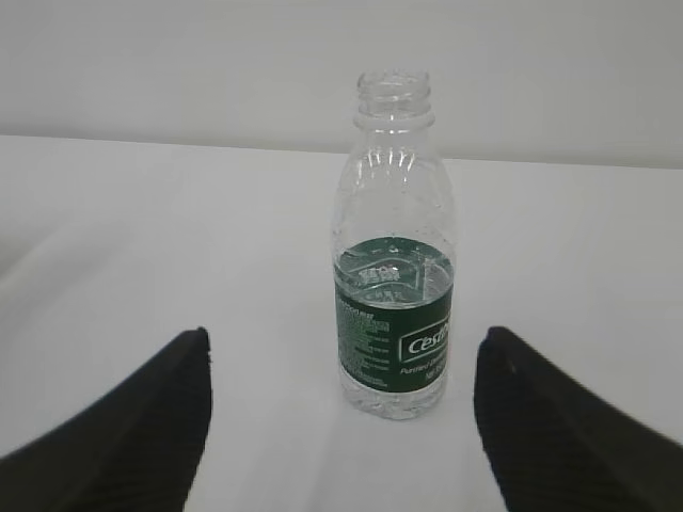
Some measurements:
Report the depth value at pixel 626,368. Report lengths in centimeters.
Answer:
Around 31.4 cm.
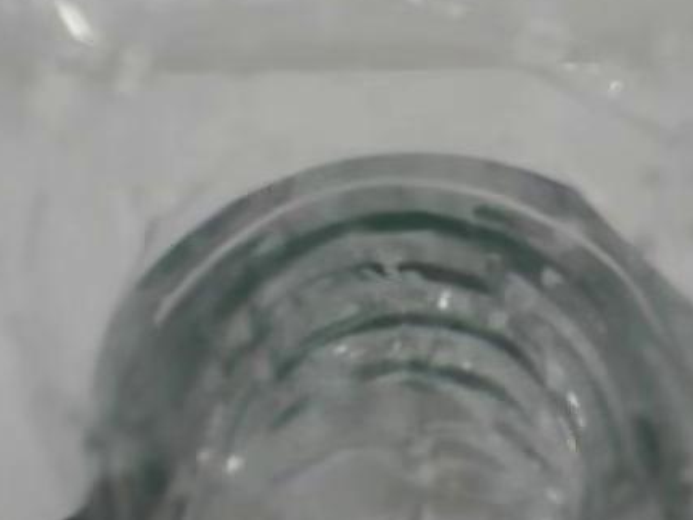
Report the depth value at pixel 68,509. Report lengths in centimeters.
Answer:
Around 17.7 cm.
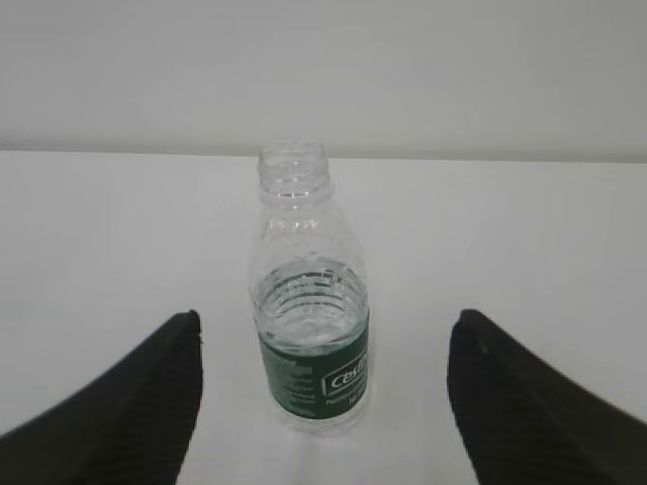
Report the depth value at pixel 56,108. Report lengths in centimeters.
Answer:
Around 56.8 cm.
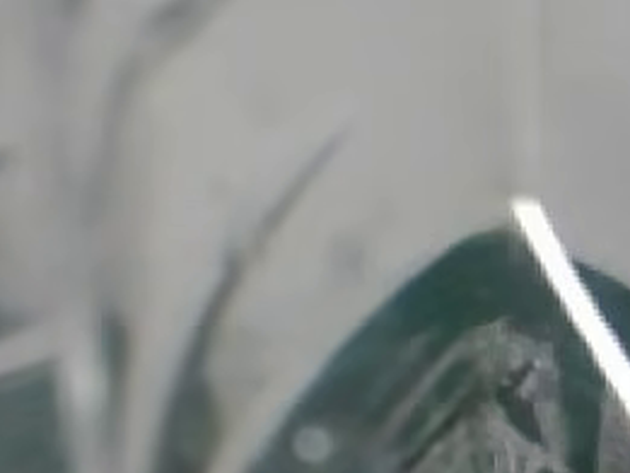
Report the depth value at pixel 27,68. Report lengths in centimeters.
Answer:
Around 33.2 cm.
